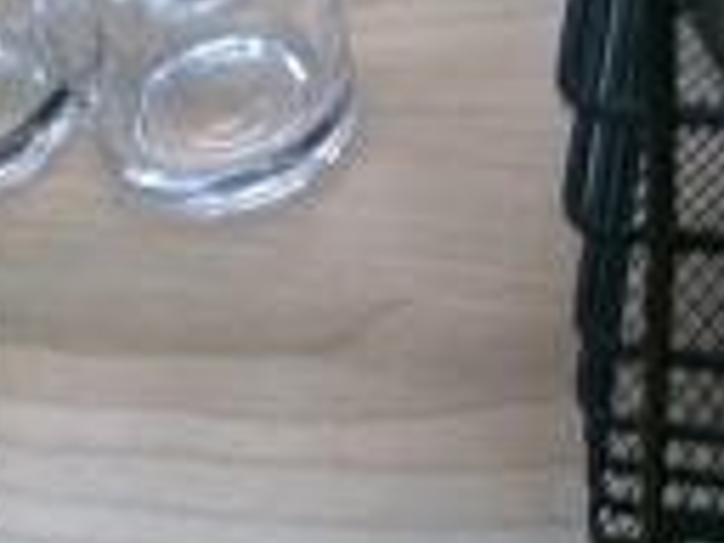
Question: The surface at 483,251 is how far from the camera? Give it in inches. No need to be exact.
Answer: 9

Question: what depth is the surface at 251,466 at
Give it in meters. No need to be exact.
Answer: 0.21

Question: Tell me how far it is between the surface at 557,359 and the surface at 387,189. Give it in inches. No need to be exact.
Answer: 2

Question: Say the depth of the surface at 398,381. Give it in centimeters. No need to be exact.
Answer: 22

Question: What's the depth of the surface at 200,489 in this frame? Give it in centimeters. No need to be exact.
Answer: 21

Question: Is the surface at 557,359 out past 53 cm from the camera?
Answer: No

